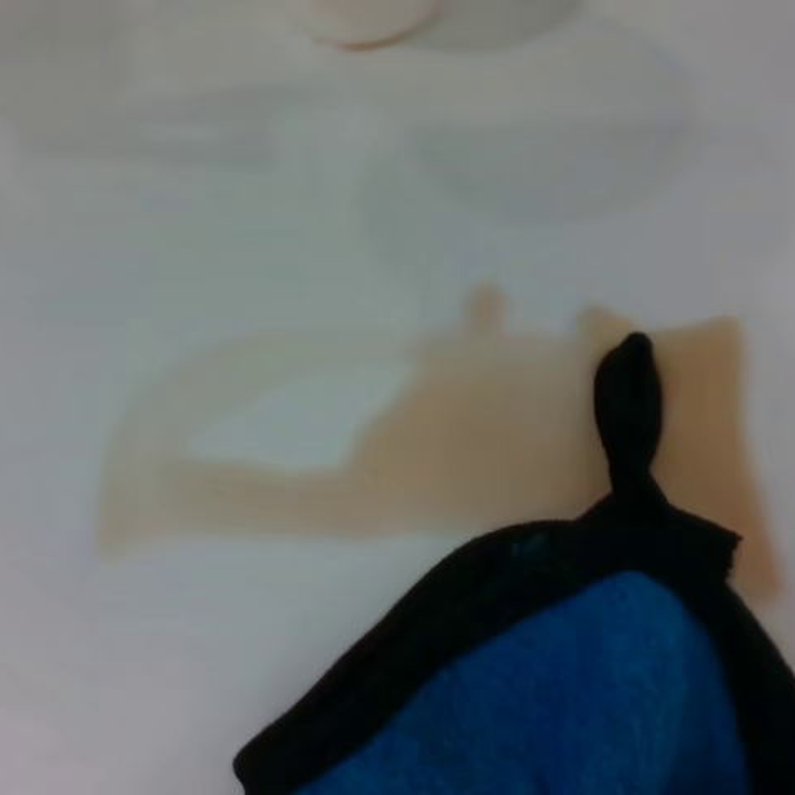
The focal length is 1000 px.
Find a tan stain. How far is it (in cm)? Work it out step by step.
Pixel: (486, 443)
Endpoints: (116, 433), (590, 401)
Span in pixels = sqrt((590 - 116)**2 + (433 - 401)**2) = 475 px
Actual span ~ 9.6 cm
Depth = focal length * actual span / span in pixels = 1000 * 9.6 / 475 = 20.2 cm
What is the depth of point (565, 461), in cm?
19.9
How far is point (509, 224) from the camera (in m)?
0.222
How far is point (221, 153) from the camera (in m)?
0.231
